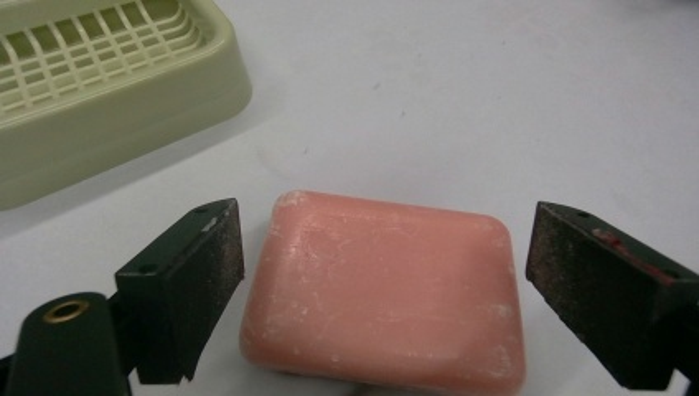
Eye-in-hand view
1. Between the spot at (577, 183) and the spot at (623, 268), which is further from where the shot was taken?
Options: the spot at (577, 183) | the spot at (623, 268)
the spot at (577, 183)
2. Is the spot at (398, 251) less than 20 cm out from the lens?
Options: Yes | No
Yes
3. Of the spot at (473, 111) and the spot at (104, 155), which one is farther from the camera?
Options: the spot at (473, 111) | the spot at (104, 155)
the spot at (473, 111)
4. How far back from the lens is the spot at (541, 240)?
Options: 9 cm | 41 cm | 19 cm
9 cm
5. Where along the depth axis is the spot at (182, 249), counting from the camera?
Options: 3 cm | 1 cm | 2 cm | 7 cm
7 cm
